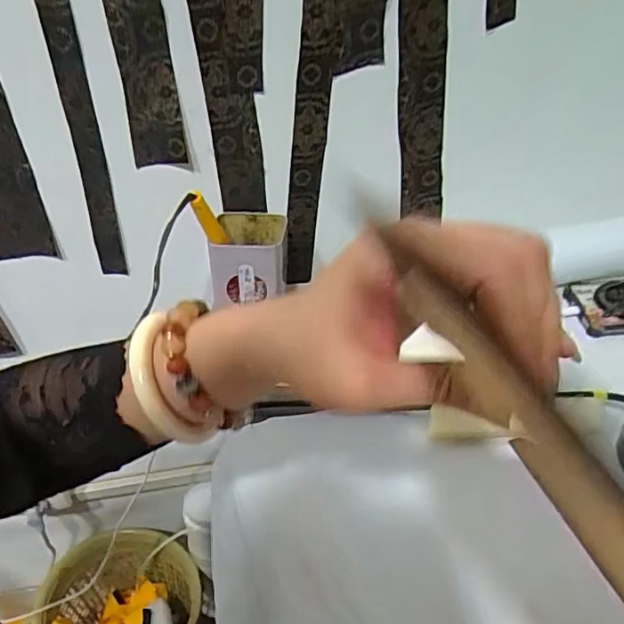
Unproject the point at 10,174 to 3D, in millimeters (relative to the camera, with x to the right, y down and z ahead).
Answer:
(-280, -122, 534)

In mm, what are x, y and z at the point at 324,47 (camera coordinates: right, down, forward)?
(5, -211, 529)

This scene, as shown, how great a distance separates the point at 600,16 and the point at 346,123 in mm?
228

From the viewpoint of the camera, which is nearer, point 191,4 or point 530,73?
point 191,4

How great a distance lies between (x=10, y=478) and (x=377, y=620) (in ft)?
0.897

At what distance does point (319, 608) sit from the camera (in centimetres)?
40.3

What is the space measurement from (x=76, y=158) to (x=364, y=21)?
27.6 centimetres

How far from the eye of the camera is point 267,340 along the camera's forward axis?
27.0 centimetres

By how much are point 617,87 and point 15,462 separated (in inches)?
25.15

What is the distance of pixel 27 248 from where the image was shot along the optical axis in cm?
57.2

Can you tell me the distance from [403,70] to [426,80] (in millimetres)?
24

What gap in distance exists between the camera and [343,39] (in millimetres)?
529

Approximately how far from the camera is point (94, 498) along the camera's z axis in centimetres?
84.5

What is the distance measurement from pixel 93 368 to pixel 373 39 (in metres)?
0.375

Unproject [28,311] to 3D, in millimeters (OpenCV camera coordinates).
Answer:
(-316, 2, 618)

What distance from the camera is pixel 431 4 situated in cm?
54.2

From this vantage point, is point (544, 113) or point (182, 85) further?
point (544, 113)

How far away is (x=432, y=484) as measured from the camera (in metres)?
0.490

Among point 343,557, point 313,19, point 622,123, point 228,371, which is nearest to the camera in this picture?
point 228,371

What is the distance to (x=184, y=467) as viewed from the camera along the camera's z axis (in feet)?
2.773

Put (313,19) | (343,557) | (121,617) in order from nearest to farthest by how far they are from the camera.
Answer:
1. (343,557)
2. (313,19)
3. (121,617)

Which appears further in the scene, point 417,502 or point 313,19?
point 313,19

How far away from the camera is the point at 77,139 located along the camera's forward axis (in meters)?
0.540
